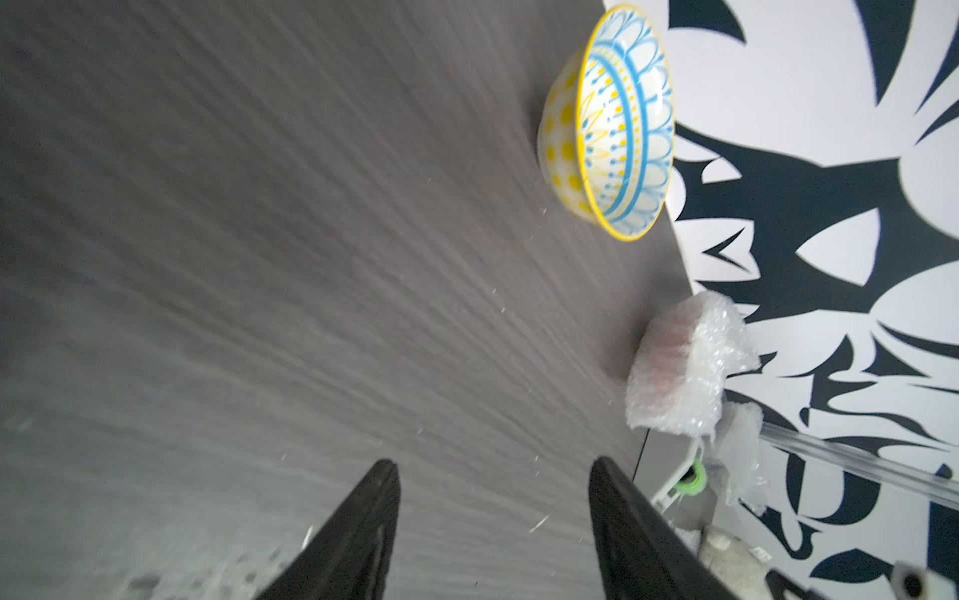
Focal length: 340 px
1. How far left or right of the fingertips is the bubble wrap at (694, 346)? Answer in a sentence.
I'd say 190 mm right.
2. how far forward must the claw go to be level with the bubble wrap at (694, 346)
Tell me briefly.
188 mm forward.
